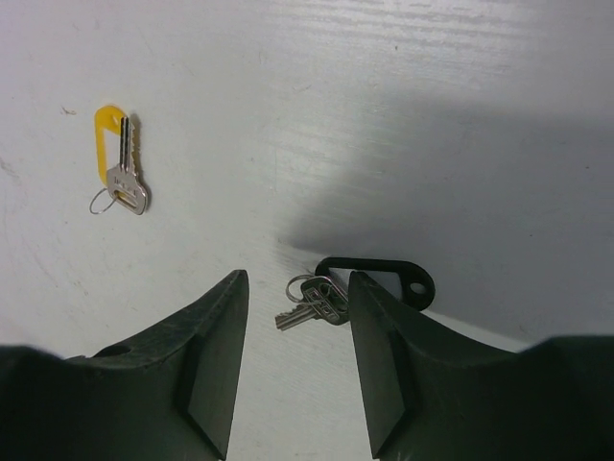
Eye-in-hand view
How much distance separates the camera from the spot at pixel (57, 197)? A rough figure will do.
approximately 24 centimetres
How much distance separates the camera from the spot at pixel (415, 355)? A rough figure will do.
approximately 6 centimetres
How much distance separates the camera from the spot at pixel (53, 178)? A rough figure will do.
approximately 23 centimetres
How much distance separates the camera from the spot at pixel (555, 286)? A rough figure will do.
approximately 12 centimetres
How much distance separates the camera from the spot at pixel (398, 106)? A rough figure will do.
approximately 11 centimetres
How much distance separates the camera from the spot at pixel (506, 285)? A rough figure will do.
approximately 12 centimetres
